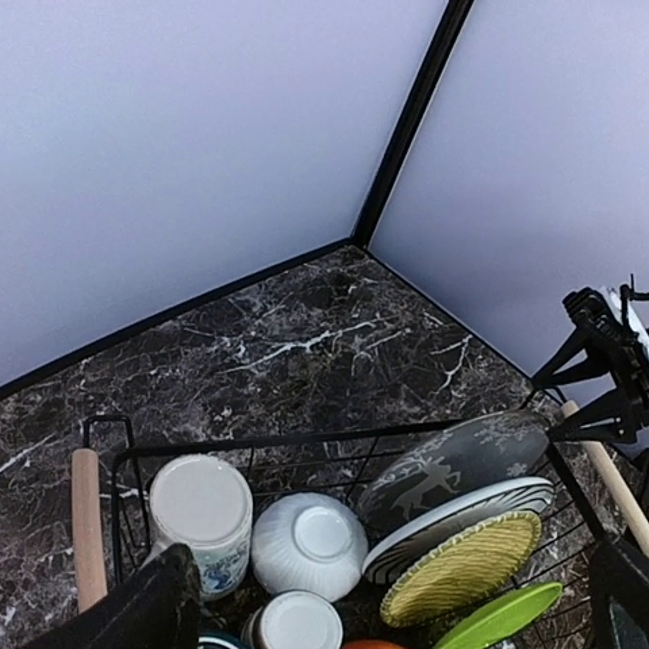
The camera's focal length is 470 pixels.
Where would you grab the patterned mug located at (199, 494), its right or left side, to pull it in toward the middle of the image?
right
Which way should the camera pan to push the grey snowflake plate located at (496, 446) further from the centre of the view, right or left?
left
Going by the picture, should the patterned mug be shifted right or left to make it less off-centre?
right
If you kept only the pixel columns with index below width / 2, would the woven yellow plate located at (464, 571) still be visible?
no
